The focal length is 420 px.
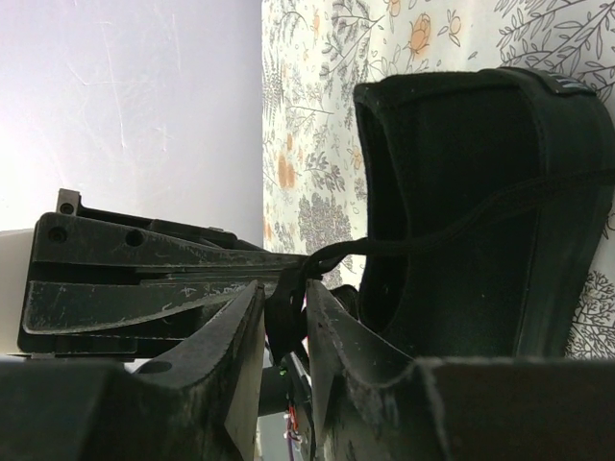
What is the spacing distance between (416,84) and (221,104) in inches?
23.62

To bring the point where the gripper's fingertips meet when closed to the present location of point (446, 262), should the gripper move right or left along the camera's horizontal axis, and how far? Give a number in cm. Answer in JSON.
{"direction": "right", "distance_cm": 5.4}

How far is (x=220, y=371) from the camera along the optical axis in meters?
0.069

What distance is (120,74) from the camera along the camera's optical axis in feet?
2.013

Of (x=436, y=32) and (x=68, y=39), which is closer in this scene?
(x=436, y=32)

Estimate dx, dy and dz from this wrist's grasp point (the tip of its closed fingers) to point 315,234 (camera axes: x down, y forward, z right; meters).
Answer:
(-0.015, 0.277, 0.016)

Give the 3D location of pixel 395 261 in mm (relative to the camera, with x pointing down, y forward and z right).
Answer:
(12, 158, 33)

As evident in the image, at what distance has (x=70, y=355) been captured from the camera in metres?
0.182

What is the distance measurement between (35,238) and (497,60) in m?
0.209

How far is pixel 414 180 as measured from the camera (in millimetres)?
130

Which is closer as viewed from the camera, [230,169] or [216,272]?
[216,272]

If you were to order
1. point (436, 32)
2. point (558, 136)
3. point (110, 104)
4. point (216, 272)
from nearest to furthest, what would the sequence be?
point (558, 136), point (216, 272), point (436, 32), point (110, 104)

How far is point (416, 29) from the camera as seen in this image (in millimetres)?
228

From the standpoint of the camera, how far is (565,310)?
149 millimetres

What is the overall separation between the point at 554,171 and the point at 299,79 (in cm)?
34.1

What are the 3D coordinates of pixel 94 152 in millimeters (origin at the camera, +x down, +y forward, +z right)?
(-126, 649, -342)

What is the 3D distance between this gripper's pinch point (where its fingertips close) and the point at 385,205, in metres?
0.048

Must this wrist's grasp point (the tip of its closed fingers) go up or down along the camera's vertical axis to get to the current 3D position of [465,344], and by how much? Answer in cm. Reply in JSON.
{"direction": "down", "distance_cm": 2.1}

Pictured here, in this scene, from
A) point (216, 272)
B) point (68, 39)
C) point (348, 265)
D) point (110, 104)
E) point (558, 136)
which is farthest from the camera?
point (110, 104)

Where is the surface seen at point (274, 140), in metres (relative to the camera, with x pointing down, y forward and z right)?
(-0.120, 0.556, -0.045)

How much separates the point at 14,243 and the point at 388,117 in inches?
6.52

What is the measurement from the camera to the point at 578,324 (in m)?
0.152

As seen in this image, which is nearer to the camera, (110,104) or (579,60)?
(579,60)

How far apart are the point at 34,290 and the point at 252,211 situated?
0.616 meters

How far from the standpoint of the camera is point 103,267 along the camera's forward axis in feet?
0.577

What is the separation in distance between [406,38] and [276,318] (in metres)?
0.180

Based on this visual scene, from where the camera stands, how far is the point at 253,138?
71.8 centimetres
